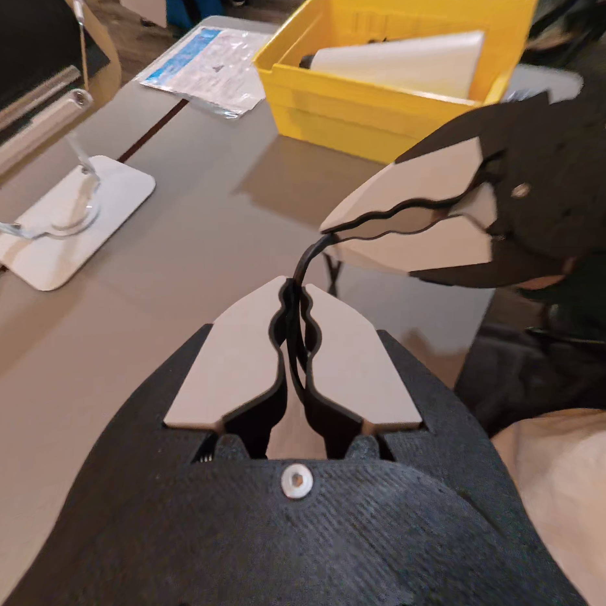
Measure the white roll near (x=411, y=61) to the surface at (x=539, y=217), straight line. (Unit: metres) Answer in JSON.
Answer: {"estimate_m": 0.274}
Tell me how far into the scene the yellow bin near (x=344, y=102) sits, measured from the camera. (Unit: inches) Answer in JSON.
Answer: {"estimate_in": 12.5}
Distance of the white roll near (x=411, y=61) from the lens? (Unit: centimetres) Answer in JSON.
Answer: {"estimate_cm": 28.8}
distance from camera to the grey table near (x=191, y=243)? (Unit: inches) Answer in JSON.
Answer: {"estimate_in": 14.1}
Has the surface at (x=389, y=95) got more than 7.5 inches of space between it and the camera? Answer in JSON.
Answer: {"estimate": true}
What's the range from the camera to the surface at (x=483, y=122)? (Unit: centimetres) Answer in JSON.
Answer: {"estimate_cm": 13.2}
